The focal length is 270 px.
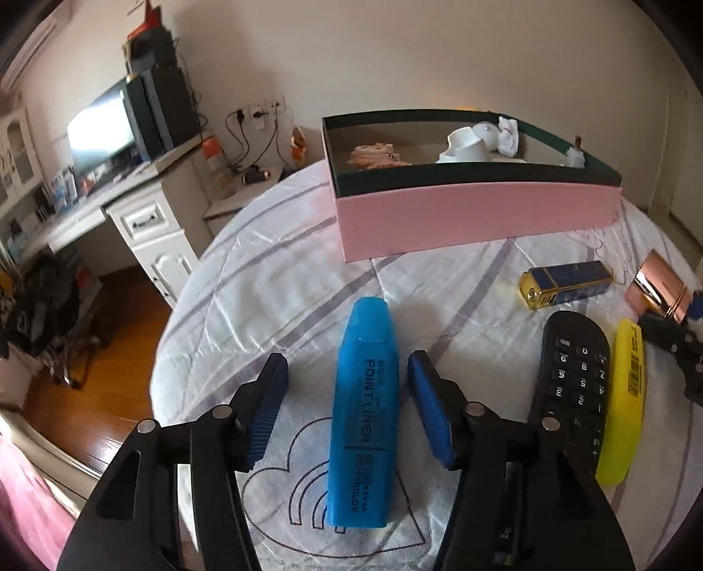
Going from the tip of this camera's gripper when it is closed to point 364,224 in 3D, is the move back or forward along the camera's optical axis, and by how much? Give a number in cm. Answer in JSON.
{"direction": "forward", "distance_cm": 2.6}

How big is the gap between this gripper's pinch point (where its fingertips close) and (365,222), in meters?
0.08

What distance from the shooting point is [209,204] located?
0.99 metres

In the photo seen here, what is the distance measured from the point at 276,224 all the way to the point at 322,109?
3.605 feet

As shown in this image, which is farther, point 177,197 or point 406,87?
point 406,87

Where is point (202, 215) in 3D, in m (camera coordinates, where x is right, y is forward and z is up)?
(-0.560, 0.934, 0.288)

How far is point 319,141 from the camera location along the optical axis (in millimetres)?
1125

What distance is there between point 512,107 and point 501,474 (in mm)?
1624

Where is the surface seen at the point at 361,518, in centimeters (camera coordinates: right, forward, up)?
(0.6, 6.7, -7.7)

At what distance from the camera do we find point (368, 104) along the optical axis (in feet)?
3.33

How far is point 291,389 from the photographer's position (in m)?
0.11

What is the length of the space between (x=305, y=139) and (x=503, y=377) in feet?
4.17

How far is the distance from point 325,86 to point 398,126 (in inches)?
36.70

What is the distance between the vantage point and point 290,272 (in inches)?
6.66

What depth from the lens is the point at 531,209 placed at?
156 millimetres

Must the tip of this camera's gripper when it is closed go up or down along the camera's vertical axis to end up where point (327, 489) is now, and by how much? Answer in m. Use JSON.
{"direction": "down", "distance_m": 0.036}

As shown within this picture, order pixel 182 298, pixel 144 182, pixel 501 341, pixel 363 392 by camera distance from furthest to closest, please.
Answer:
pixel 144 182 → pixel 182 298 → pixel 501 341 → pixel 363 392

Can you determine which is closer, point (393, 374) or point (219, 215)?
point (393, 374)

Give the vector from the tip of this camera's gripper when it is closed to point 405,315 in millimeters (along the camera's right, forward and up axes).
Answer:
(31, 6, 21)

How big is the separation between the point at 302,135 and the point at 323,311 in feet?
3.79

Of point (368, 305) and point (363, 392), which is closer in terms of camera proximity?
point (363, 392)

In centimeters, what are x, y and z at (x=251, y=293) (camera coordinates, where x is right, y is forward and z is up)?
(-5.7, 15.8, -0.3)

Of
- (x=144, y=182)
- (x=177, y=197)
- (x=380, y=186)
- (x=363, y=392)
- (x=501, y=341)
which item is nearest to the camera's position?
(x=363, y=392)

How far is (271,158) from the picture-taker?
1.15 metres

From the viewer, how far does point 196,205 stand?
35.01 inches

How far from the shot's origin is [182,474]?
83 millimetres

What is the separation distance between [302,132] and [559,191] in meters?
1.19
